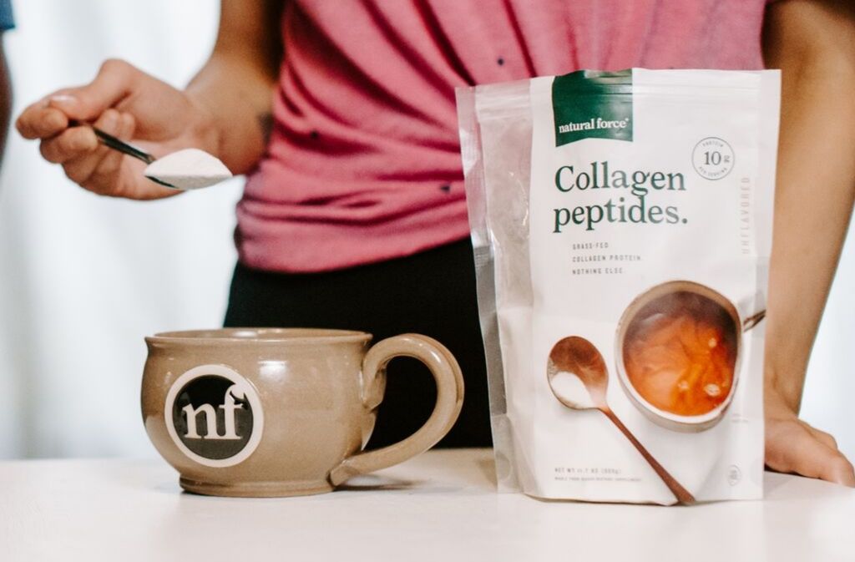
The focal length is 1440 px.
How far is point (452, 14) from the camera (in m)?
0.998
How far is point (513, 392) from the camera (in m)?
0.773
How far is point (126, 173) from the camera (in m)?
1.013
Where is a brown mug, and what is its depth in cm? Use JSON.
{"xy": [280, 406], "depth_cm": 74.2}
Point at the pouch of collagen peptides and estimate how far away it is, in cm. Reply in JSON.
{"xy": [625, 277], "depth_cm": 73.8}
